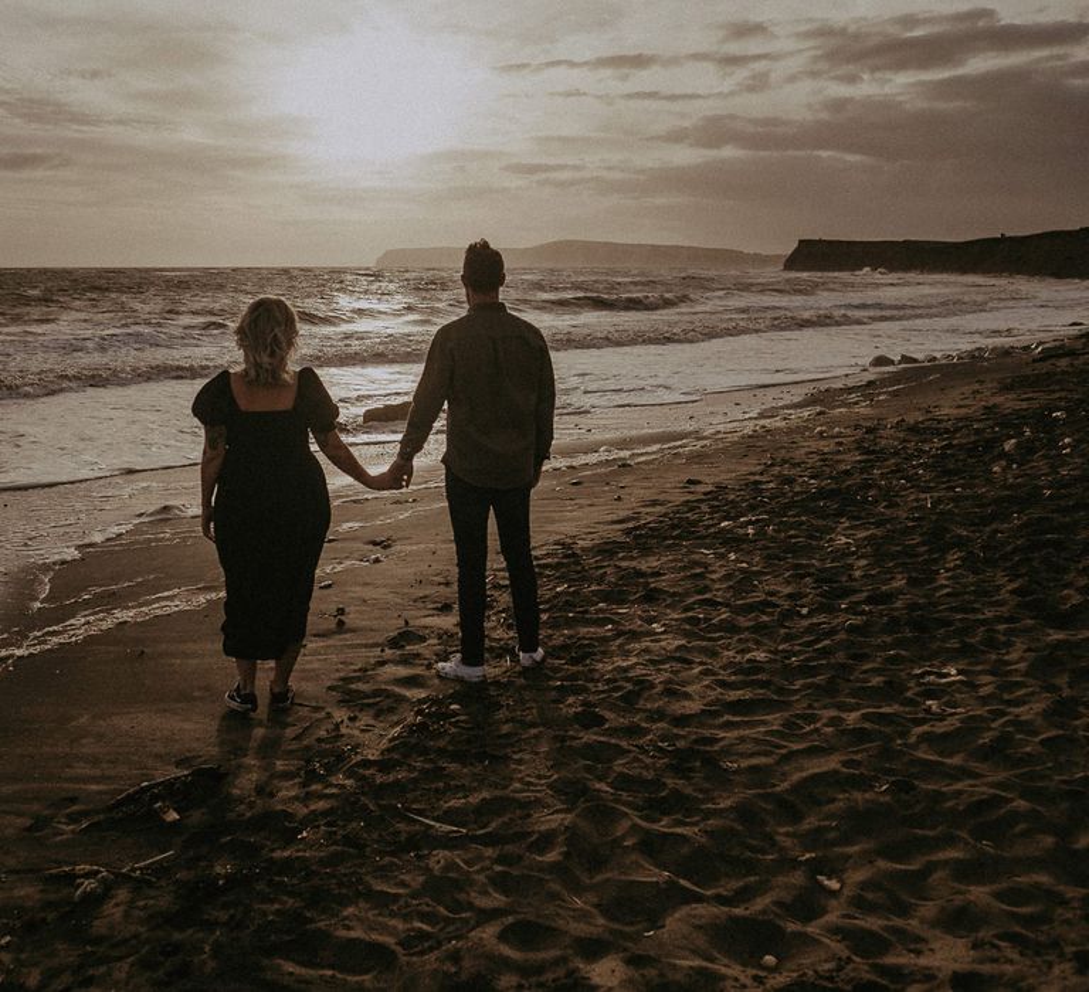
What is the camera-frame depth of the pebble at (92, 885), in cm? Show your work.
Opposite edges: (75, 885), (111, 885)
Physical span across the line of sight ≈ 12.1 cm
Apparent span = 111 − 75 = 36 px
Focal length ≈ 920 px
Distance = focal length × physical span / apparent span = 920 × 12.1 / 36 = 309.2 cm
